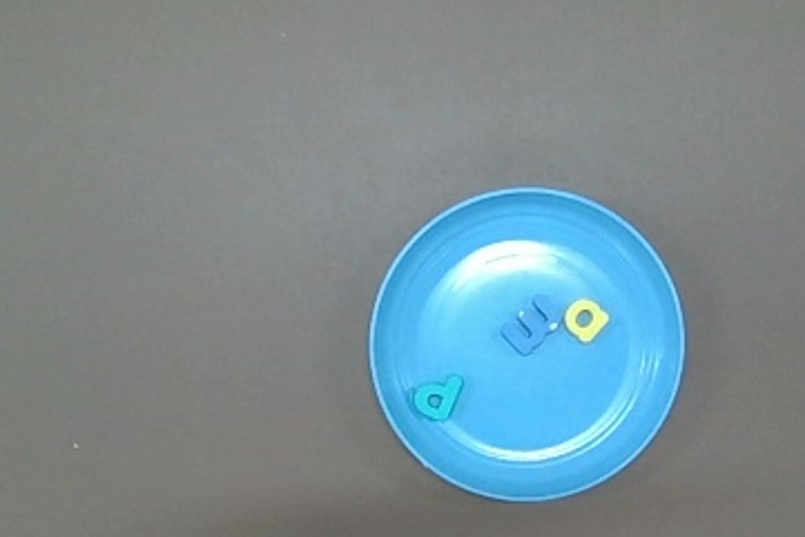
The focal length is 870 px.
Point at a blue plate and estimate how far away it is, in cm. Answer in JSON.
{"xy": [534, 437], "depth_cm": 56.4}
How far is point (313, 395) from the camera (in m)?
0.572
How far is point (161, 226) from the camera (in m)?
0.564
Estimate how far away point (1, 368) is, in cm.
57.4
